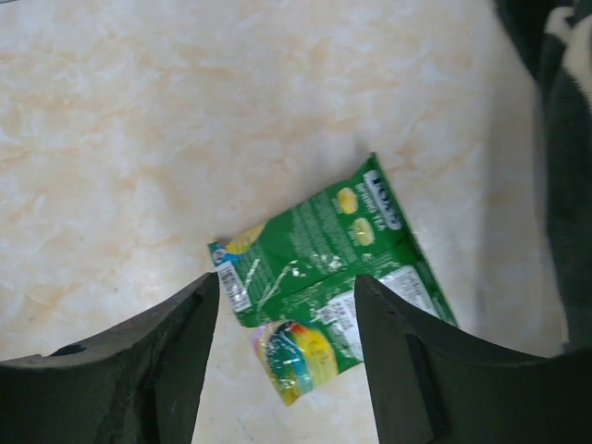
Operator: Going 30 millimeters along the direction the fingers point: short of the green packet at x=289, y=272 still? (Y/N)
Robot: Y
